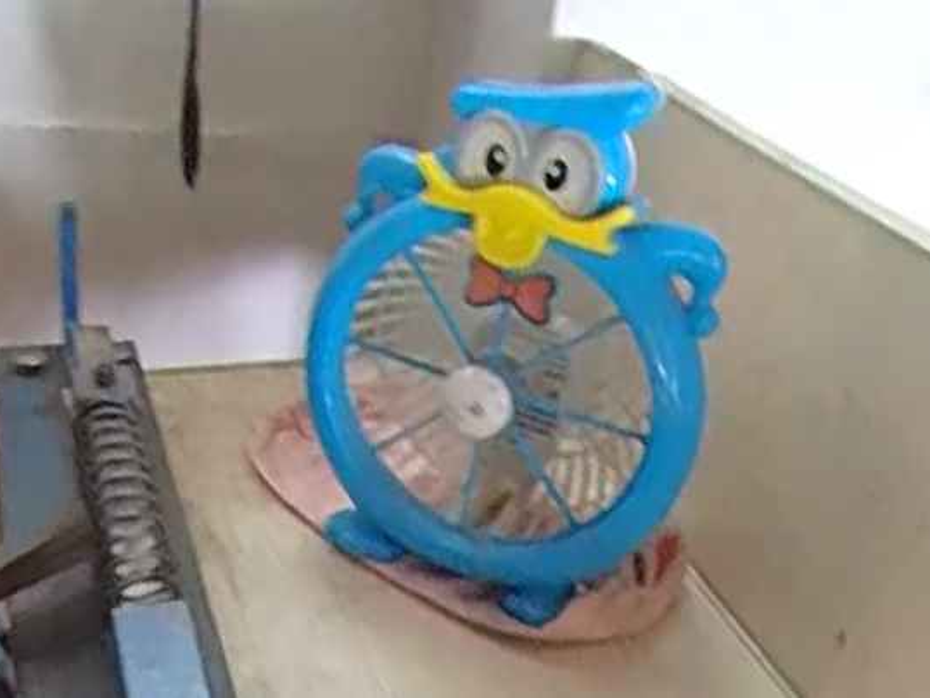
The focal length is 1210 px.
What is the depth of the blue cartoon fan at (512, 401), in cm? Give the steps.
Opposite edges: (529, 85), (529, 627)
Actual span ~ 30.9 cm
Apparent span = 627 - 85 = 542 px
Distance = focal length * actual span / apparent span = 1210 * 30.9 / 542 = 69.0 cm
